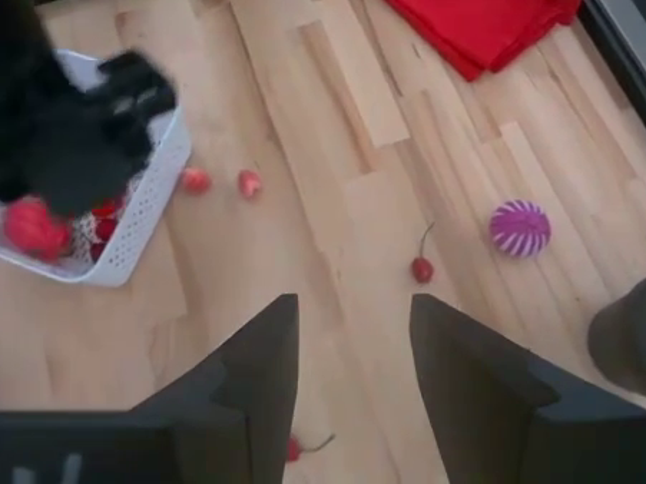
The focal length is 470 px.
### For the spiky purple ball at (520, 226), is its width over 2.3 cm? (Y/N)
Y

### How far is the stemmed cherry at (420, 268) to the spiky purple ball at (520, 226)?
Roughly 10.0 cm in a straight line.

### From where this photo was taken, how far away is the stemmed cherry at (420, 268)?
The stemmed cherry at (420, 268) sits about 45.1 cm away.

### How far into the scene is the spiky purple ball at (520, 226), counting from the camera?
Approximately 43.2 cm.

